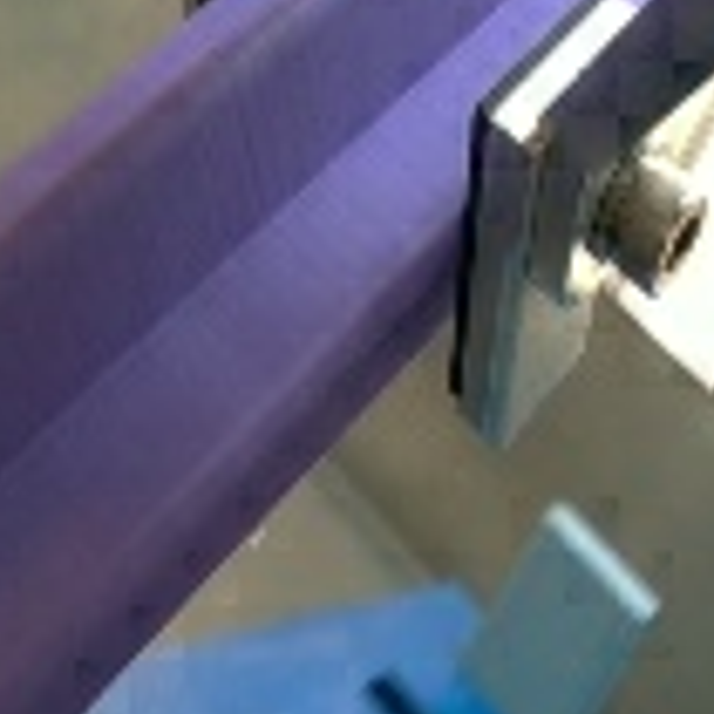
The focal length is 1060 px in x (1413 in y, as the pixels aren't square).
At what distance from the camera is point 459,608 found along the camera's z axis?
1.288ft

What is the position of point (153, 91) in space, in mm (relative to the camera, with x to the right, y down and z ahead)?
(-23, -22, 118)

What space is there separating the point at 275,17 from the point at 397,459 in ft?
1.534

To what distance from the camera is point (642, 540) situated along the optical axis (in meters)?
0.535

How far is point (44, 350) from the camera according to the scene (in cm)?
11.1

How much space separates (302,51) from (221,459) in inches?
1.50

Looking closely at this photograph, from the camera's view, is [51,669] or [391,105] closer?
[51,669]

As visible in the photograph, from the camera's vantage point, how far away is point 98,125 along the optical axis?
0.115 m

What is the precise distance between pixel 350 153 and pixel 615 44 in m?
0.035

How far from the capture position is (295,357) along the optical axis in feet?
0.390

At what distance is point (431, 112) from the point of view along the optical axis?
13.6cm

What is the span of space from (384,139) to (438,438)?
1.479 ft

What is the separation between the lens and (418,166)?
132 mm

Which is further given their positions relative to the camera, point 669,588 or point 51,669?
point 669,588

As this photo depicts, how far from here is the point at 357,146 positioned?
5.24 inches

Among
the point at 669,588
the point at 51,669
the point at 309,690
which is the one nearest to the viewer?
the point at 51,669

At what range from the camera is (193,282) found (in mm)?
123

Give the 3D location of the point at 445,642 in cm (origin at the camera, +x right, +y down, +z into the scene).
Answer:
(3.0, 7.3, 36.0)

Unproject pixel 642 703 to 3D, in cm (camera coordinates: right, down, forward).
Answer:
(14.0, 12.9, 51.9)

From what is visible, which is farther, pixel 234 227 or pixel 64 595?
pixel 234 227

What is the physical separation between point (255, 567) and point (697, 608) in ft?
0.744

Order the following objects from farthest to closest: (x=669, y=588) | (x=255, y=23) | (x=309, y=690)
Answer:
(x=669, y=588) → (x=309, y=690) → (x=255, y=23)

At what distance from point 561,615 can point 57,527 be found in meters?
0.252
